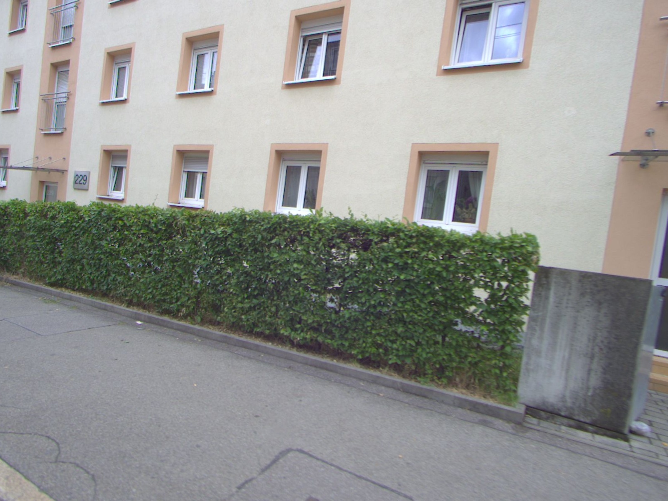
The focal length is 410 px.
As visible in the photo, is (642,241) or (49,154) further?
(49,154)

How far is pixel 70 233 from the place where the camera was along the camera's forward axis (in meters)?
7.28

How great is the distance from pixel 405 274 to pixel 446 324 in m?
0.61

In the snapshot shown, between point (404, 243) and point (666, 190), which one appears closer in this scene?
point (404, 243)

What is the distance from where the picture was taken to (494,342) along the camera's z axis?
388 cm

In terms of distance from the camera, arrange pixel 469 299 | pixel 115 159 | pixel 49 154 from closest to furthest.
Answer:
pixel 469 299
pixel 115 159
pixel 49 154

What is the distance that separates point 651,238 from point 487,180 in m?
2.20

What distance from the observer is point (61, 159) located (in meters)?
12.2

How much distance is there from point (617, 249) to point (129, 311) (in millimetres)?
7067

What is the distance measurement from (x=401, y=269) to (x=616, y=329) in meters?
1.88

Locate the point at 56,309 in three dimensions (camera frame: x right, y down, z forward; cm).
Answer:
(-451, 92, 646)

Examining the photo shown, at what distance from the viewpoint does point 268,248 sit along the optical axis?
5.12 meters

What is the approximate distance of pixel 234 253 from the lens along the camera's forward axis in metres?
5.30

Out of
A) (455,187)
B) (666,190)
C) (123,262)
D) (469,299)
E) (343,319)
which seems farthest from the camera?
(455,187)

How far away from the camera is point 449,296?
160 inches

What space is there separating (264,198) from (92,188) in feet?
20.1

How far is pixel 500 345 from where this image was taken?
3.85m

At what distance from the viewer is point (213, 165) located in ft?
30.4

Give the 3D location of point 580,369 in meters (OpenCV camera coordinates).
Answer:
(2.13, 0.99, 3.66)

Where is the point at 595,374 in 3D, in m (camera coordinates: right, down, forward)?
(2.21, 1.02, 3.59)

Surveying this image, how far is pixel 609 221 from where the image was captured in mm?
5806

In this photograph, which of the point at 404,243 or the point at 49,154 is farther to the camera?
the point at 49,154

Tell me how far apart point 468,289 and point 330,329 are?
5.29 feet
